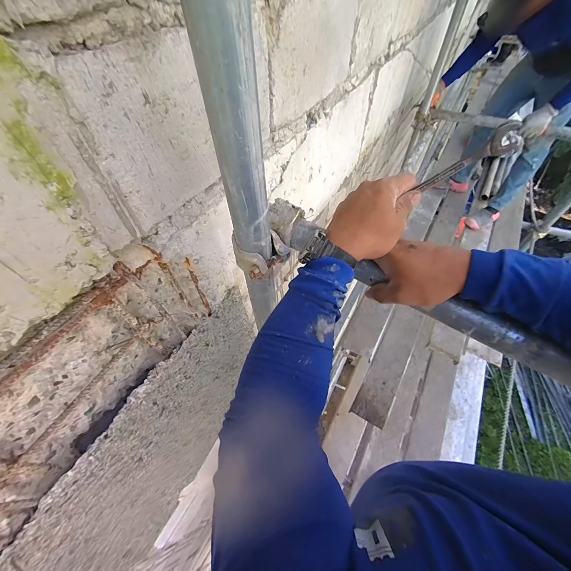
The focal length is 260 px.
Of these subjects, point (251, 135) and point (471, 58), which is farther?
point (471, 58)

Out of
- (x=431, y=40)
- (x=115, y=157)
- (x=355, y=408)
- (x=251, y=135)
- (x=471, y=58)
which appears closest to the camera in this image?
(x=251, y=135)

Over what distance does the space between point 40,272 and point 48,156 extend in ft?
0.388

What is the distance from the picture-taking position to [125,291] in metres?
0.453

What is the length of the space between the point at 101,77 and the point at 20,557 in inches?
28.08

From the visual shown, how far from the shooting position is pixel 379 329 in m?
1.278

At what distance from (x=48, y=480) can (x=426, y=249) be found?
732 millimetres

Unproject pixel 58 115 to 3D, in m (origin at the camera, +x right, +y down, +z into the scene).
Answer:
(-0.216, -0.162, 0.249)

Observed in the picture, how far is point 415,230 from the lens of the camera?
1.679 meters

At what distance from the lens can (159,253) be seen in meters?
0.439

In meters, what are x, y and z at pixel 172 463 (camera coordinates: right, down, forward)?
(-0.332, 0.526, 0.774)

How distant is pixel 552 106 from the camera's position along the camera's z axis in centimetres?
129.1

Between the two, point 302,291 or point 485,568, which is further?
point 302,291

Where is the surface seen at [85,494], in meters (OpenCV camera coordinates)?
(-0.381, 0.398, 0.500)

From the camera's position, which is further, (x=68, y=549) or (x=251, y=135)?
(x=68, y=549)

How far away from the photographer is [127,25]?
10.76 inches

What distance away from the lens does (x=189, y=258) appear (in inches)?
19.60

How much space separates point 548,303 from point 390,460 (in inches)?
54.01

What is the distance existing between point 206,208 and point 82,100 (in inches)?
8.83

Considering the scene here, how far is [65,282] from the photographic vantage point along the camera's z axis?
304 millimetres

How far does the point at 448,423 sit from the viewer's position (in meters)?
1.384

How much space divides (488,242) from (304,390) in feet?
6.295

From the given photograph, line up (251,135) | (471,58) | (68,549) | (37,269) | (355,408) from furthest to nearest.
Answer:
(471,58) → (355,408) → (68,549) → (37,269) → (251,135)
